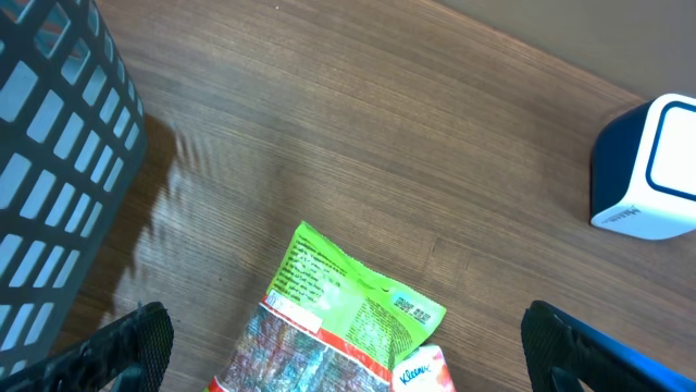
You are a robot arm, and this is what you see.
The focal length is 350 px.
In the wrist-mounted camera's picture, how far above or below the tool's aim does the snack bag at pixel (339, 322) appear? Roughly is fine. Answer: 13 cm down.
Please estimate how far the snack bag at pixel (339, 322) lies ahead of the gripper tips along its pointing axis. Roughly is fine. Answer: Roughly 13 cm.
